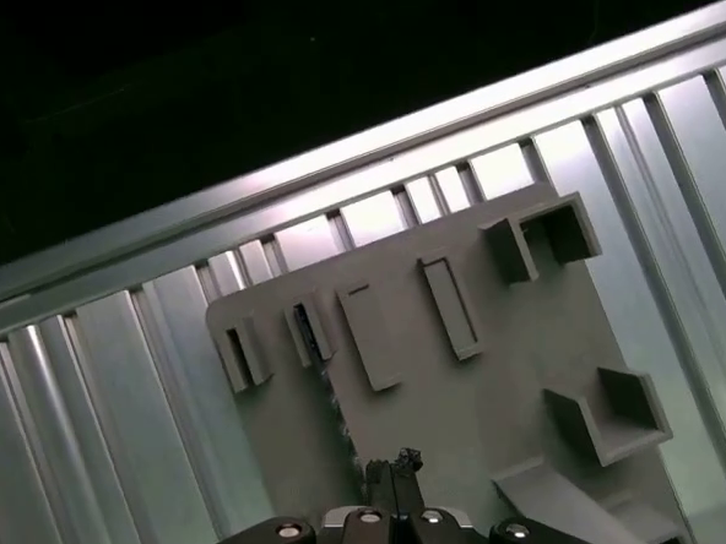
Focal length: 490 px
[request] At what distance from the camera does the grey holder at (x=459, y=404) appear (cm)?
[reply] approximately 26.5 centimeters
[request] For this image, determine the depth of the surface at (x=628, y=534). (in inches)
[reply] approximately 6.8 inches
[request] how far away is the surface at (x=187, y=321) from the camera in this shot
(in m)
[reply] approximately 0.269 meters
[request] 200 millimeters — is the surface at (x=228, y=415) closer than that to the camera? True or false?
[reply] false
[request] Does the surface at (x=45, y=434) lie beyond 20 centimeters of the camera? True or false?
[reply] true
